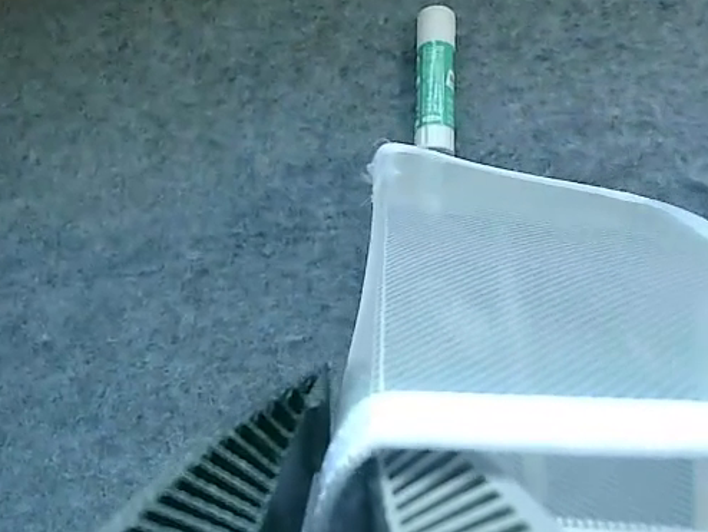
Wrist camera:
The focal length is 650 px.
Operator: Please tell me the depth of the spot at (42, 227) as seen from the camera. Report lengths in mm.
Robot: 368 mm
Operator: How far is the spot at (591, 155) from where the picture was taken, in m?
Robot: 0.328 m
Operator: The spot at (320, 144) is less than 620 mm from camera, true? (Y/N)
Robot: Y
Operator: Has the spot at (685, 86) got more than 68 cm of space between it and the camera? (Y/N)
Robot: N
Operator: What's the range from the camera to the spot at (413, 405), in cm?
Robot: 10.3 cm
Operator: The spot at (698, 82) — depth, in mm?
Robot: 332 mm
